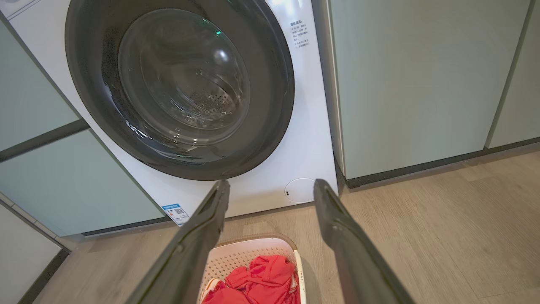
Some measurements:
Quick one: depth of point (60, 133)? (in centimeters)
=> 56.2
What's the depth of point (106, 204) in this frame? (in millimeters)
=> 741
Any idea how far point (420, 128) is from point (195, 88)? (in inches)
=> 23.9
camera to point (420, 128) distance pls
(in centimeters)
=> 56.4
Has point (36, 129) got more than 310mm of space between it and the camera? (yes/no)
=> yes
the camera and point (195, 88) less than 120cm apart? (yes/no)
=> yes
